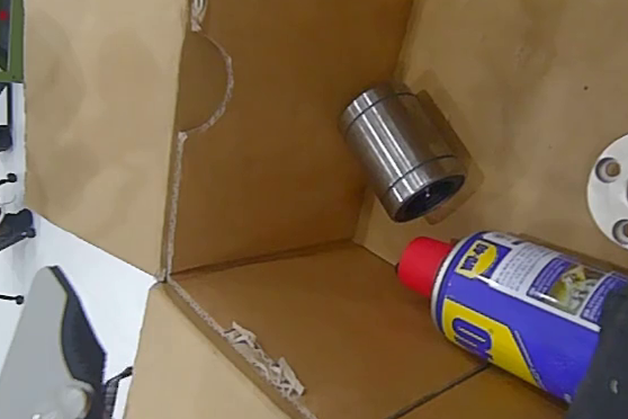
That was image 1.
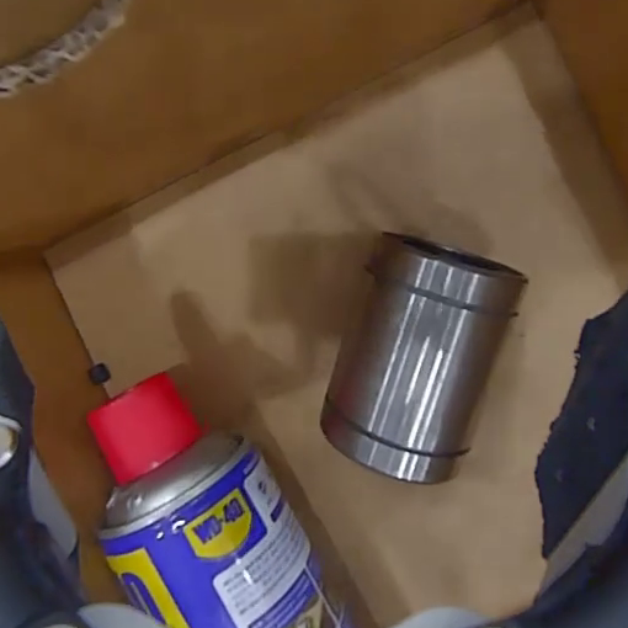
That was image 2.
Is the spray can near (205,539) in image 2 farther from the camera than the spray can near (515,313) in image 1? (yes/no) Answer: No.
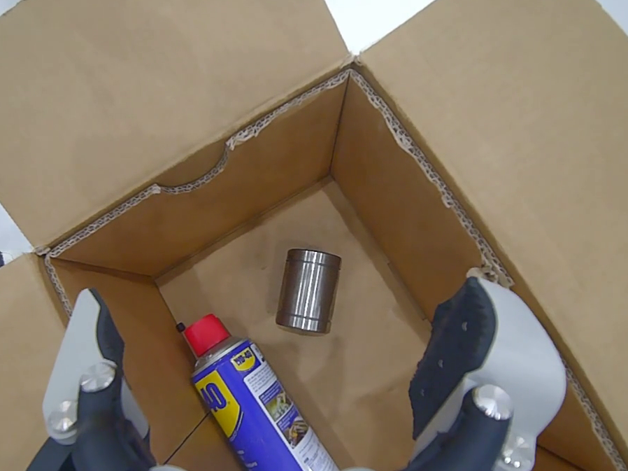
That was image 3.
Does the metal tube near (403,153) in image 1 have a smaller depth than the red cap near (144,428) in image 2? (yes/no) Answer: No.
